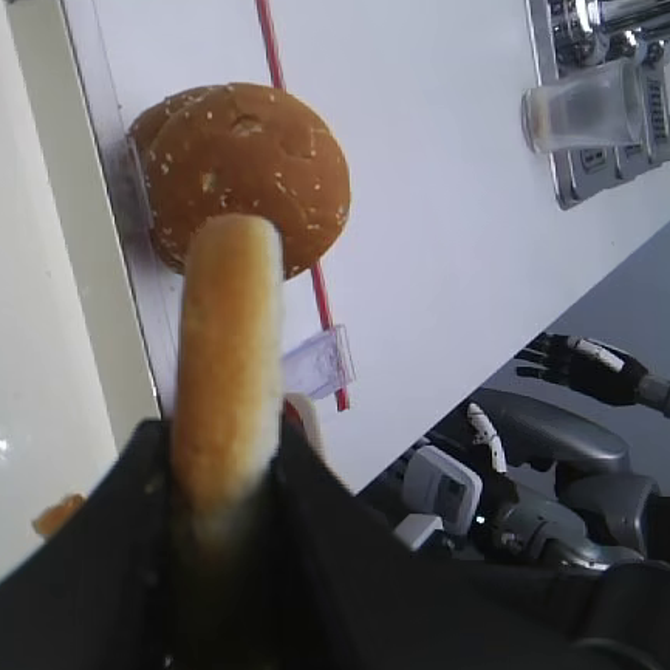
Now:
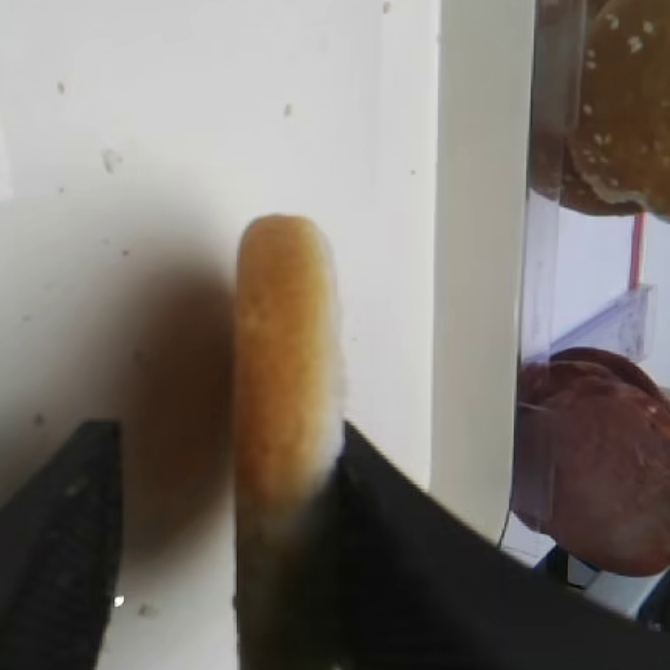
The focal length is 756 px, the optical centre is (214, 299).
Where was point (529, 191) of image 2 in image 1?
[128, 272]
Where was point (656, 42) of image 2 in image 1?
[174, 165]
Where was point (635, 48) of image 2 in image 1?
[165, 171]
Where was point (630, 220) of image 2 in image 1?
[306, 278]
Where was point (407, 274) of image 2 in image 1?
[60, 343]
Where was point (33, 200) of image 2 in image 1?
out of view
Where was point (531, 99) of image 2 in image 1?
[114, 213]
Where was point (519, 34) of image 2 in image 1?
[92, 174]
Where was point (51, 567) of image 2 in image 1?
on the gripper
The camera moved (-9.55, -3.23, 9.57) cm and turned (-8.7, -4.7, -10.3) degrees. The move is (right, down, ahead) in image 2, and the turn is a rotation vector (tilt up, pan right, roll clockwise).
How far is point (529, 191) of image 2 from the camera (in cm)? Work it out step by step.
Match in image 1: (128, 272)
Lens distortion: small
Corrected for the turn = (128, 272) rotated by (8.7, 4.7, 10.3) degrees = (206, 147)
Shift in x = 206 − 529 = -323 px
Pixels from centre = 206 − 214 = -8 px
Depth = (focal length × move right − pixels from centre × move ahead) ÷ shift = (756 × (-9.55) − (-8) × 9.57) ÷ (-323) = (-7219.8 − (-76.56)) ÷ (-323) = -7143.24 ÷ (-323) = 22.1 cm
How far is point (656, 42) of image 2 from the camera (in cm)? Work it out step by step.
Match in image 1: (174, 165)
Lens distortion: small
Corrected for the turn = (174, 165) rotated by (8.7, 4.7, 10.3) degrees = (272, 43)
Shift in x = 272 − 656 = -384 px
Pixels from centre = 272 − 214 = 58 px
Depth = (focal length × move right − pixels from centre × move ahead) ÷ shift = (756 × (-9.55) − 58 × 9.57) ÷ (-384) = (-7219.8 − 555.06) ÷ (-384) = -7774.86 ÷ (-384) = 20.2 cm
